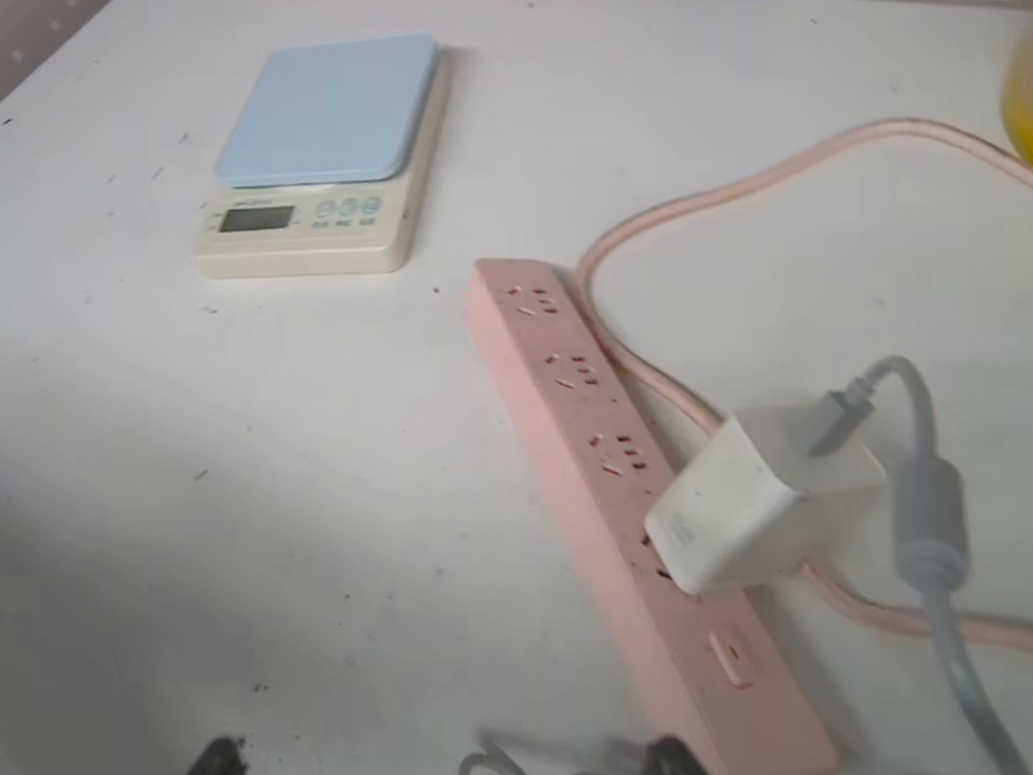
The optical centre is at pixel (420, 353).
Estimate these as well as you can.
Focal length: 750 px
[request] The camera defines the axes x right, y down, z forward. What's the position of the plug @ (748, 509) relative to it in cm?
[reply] (9.6, 4.6, 23.0)
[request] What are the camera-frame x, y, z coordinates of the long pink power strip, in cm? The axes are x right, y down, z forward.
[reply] (8.9, 10.1, 23.6)
